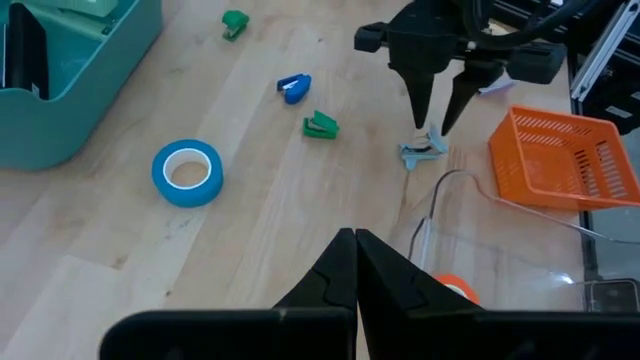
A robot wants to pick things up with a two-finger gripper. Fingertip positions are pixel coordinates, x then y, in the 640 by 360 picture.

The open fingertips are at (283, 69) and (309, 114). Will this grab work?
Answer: Yes

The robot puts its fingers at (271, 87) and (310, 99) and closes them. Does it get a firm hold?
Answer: Yes

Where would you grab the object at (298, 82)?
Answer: [[287, 76], [304, 108]]

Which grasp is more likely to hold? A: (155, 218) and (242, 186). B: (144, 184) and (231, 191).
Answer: B

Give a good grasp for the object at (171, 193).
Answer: [[145, 192], [231, 162]]

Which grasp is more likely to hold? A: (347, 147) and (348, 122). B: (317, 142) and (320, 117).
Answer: B

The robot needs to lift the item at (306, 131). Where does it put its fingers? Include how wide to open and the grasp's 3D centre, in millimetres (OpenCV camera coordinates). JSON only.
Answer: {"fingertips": [[298, 123], [342, 133]], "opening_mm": 52, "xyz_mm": [-2, -62, 368]}

